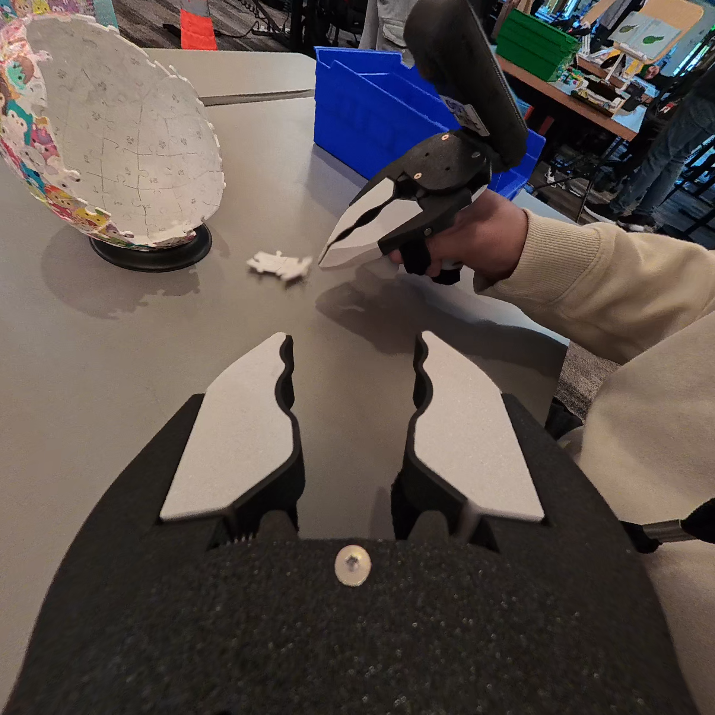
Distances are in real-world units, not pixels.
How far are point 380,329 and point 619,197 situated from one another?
11.545 feet

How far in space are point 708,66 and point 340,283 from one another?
4.309m

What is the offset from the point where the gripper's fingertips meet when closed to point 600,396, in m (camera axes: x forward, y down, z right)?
(0.122, 0.044, 0.216)

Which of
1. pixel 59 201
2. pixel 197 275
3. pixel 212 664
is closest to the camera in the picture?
pixel 212 664

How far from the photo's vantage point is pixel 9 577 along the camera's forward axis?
135 millimetres

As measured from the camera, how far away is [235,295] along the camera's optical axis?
25.7 cm

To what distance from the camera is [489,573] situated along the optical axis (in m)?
0.048

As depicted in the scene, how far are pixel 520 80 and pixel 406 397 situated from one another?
1.774m

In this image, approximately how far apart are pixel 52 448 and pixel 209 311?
125 mm

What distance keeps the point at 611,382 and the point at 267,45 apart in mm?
3827

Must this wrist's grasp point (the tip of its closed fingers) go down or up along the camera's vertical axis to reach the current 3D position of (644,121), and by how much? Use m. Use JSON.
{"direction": "up", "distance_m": 1.859}

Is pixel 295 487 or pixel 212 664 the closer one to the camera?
pixel 212 664

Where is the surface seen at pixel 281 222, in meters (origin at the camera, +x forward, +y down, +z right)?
(0.328, -0.147, -0.083)

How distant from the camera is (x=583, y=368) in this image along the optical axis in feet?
4.824

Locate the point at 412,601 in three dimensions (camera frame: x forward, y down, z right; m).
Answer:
(0.045, 0.037, 0.008)

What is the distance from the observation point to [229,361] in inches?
8.75

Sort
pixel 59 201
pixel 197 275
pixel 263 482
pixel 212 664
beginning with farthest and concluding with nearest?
pixel 197 275 → pixel 59 201 → pixel 263 482 → pixel 212 664

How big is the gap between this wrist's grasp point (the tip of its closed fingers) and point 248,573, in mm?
106

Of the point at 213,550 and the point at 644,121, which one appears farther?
the point at 644,121

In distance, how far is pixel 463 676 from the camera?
1.52 inches

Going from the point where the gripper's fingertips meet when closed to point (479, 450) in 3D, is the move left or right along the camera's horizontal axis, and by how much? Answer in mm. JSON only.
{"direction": "right", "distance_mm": 31}

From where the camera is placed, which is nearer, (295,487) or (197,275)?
(295,487)

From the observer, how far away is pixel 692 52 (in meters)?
2.933

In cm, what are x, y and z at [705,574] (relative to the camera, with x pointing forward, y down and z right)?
(15.4, 11.2, 17.9)

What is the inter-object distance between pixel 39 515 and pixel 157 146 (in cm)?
26.4

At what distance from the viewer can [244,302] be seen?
10.08 inches

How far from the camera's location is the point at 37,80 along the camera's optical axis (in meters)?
0.149
